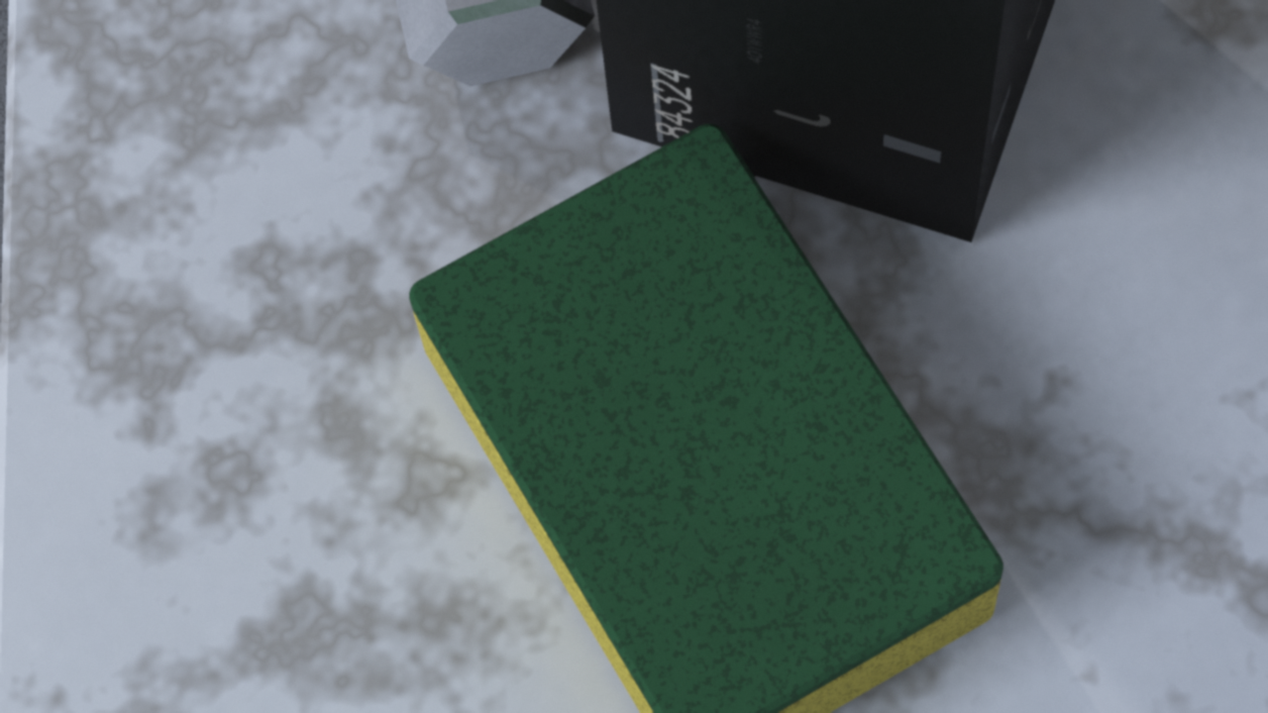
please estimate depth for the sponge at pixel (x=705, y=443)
584 millimeters

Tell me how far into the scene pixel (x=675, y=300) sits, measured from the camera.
594 millimeters

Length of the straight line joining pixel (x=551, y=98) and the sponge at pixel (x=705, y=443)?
90 millimeters

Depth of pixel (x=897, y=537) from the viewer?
577 millimeters

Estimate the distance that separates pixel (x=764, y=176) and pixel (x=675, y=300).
47 millimeters

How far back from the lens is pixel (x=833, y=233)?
628 millimeters

